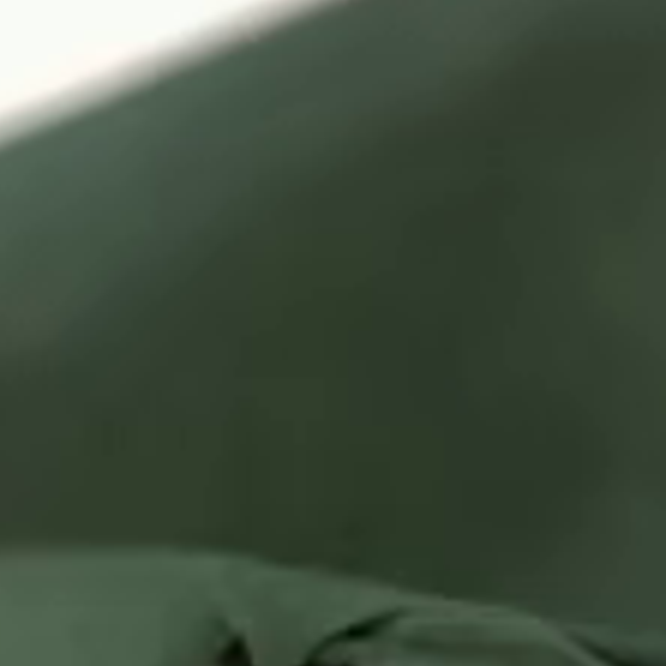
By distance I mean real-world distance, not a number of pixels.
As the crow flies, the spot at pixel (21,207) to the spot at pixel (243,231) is 64 mm.
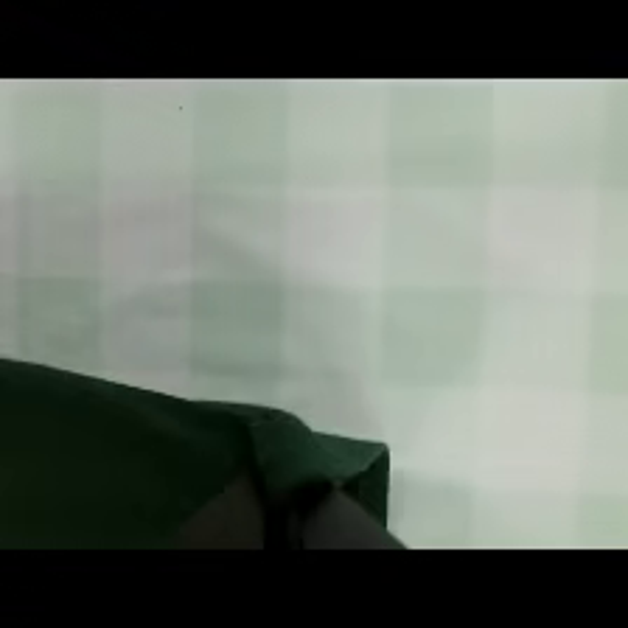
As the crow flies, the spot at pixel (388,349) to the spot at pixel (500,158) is 84 mm.
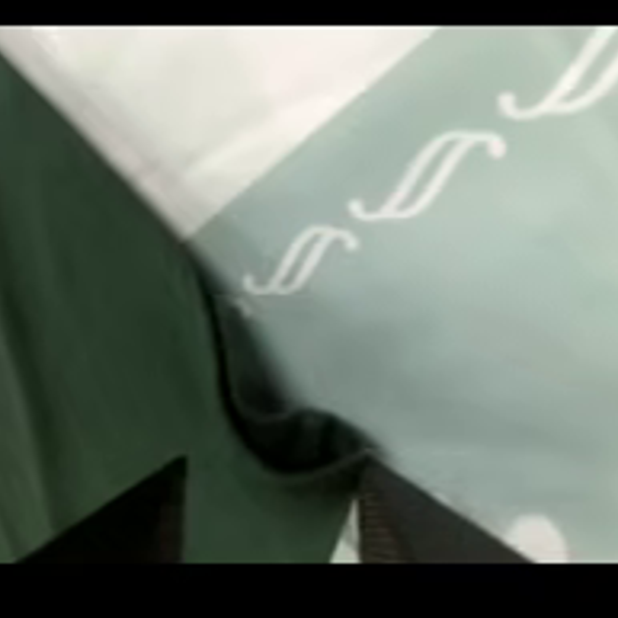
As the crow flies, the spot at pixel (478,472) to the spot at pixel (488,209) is 61 mm.
